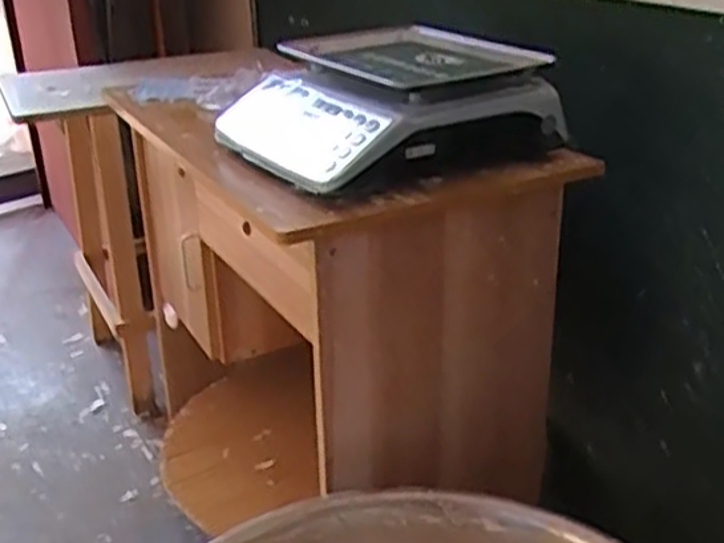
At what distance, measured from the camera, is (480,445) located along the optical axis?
3.916 ft

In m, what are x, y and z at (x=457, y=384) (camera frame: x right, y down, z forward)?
(0.121, 0.143, 1.127)

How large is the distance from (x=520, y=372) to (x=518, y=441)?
0.126 meters

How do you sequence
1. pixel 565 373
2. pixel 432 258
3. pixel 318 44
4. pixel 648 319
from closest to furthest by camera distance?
pixel 432 258
pixel 318 44
pixel 648 319
pixel 565 373

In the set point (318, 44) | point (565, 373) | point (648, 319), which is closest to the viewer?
point (318, 44)

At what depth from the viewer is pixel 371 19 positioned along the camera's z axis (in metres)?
1.376

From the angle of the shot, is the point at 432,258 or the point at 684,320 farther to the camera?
the point at 684,320

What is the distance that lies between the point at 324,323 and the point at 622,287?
1.745 feet

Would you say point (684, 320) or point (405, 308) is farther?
point (684, 320)

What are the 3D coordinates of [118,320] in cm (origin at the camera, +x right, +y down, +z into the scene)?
(-50.2, 10.1, 182.4)

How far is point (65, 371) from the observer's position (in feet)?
7.148

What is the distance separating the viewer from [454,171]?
1.020 m

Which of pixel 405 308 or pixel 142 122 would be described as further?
pixel 142 122

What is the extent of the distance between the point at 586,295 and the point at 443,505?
465 mm

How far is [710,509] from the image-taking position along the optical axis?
4.281 ft

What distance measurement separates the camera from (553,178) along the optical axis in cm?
103.1

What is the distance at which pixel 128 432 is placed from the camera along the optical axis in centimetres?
188.6

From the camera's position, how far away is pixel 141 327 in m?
1.805

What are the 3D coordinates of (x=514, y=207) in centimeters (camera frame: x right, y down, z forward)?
(17.6, -7.4, 102.7)

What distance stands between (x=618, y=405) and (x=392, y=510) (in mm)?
541

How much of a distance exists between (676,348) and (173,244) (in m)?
0.796

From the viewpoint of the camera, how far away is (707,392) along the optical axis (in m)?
1.239

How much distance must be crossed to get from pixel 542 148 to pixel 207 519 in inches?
30.45
